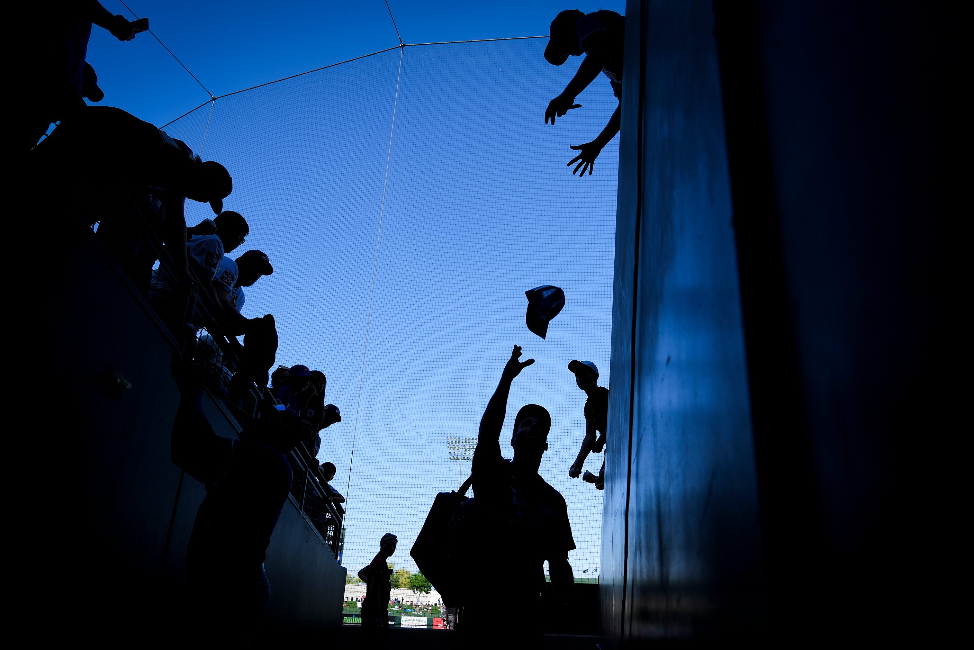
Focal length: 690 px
> real length of the equipment bag in meters? Leave out the unit.
0.54
> Depth to the equipment bag, please. (Unit: meters) Leave out the unit.
3.35
